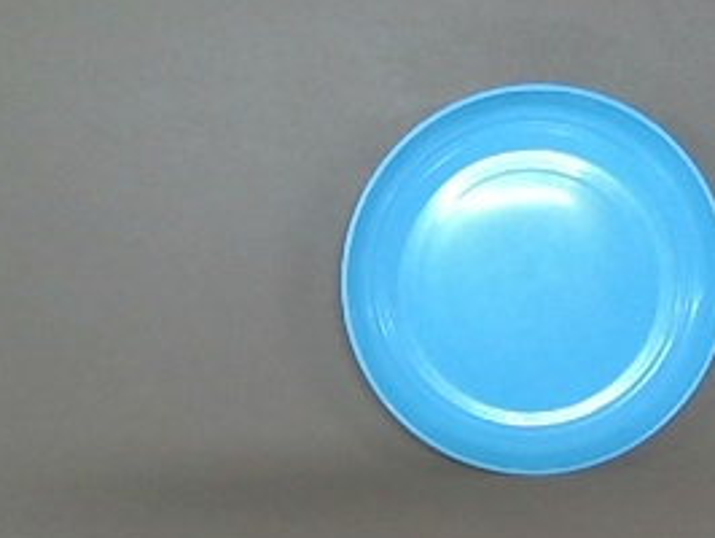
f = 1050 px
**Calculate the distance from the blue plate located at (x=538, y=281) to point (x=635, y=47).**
~13.2 cm.

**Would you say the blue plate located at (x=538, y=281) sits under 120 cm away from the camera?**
Yes.

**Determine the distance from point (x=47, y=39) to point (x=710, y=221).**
~35.2 cm.

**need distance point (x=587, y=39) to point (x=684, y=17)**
~5.2 cm.

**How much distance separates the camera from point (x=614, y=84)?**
~54.8 cm.

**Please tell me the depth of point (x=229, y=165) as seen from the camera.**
~55.5 cm.

